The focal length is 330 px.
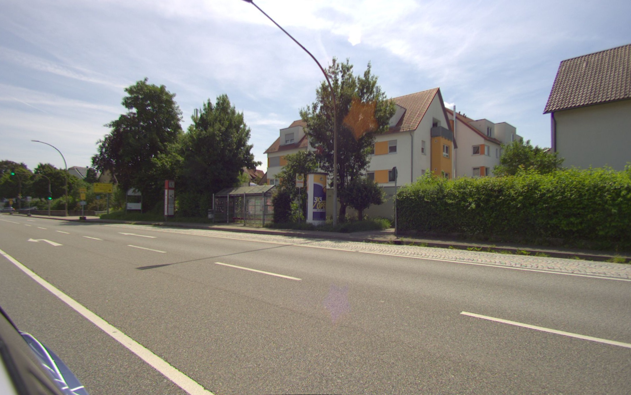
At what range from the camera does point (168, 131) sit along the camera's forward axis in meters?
35.6

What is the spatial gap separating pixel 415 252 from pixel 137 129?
112 feet

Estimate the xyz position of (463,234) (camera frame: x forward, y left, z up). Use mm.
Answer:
(12733, -5932, -1453)

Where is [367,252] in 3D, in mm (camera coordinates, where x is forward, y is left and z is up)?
(10013, -1725, -1672)

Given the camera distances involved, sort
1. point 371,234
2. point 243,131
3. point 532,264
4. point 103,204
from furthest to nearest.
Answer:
point 103,204
point 243,131
point 371,234
point 532,264

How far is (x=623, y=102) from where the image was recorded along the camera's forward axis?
19.2 meters

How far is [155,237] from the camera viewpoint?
53.7 ft

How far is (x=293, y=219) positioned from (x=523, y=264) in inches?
602

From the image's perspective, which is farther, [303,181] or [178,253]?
[303,181]

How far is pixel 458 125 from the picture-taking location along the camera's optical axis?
146 ft

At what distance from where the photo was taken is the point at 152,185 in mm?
31818

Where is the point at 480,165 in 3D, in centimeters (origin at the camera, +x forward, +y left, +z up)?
(4213, -2187, 385)

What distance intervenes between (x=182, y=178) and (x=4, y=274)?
71.0ft

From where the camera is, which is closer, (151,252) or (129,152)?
(151,252)

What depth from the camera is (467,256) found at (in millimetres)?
9218

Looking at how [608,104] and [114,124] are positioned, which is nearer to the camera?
[608,104]

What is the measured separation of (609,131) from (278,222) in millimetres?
20636

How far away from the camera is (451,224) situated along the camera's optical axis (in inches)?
508

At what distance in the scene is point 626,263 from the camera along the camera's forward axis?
824 centimetres

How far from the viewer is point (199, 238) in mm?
15334

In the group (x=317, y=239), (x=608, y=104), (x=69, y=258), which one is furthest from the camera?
(x=608, y=104)

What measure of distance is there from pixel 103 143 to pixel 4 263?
2795 centimetres

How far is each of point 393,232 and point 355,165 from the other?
4.47m
